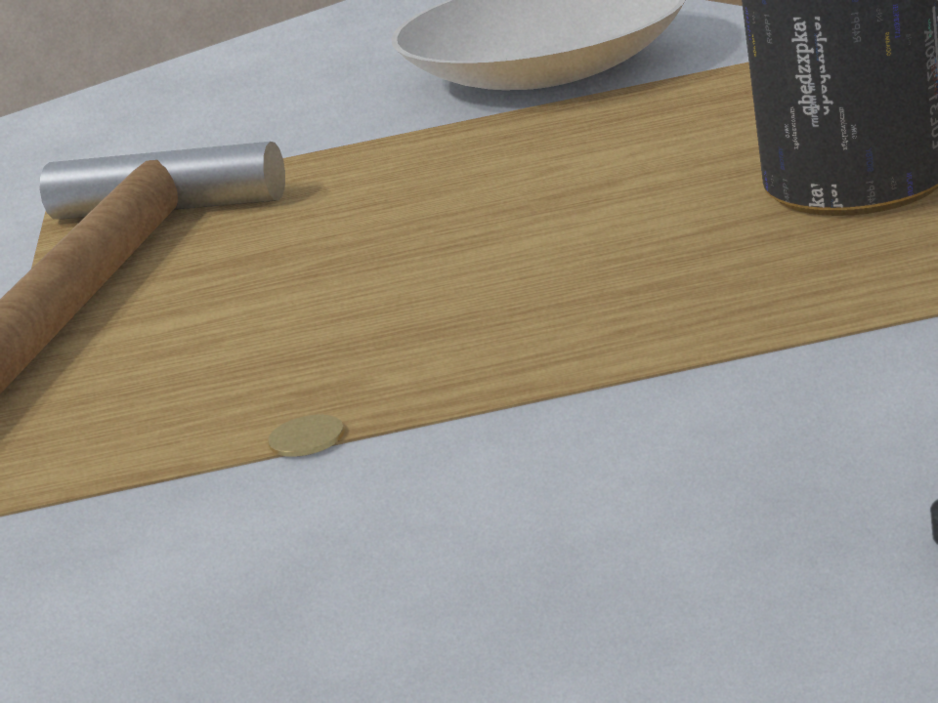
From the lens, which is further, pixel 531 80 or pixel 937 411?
pixel 531 80

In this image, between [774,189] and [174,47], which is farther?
[174,47]

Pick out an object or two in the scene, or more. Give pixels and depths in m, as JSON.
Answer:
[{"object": "coin", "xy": [306, 435], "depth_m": 0.626}]

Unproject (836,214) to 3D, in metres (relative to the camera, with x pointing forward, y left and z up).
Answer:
(0.721, -0.140, 0.052)

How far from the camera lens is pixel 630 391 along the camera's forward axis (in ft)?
2.04

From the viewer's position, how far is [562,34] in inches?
39.37

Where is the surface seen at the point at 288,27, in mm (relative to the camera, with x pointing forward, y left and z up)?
(1136, 108, 195)

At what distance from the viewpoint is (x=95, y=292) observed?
775 millimetres

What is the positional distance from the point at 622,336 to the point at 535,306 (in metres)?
0.05

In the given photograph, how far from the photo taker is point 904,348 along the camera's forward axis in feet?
2.02

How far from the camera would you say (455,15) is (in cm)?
100.7

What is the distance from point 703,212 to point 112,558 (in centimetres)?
28.9

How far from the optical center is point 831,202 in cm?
71.6

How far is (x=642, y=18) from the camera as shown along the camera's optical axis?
3.202ft

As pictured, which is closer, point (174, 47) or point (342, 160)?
point (342, 160)

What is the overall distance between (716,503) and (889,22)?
0.750 feet

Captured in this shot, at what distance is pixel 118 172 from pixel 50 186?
3.4cm

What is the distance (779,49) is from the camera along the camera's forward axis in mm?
701
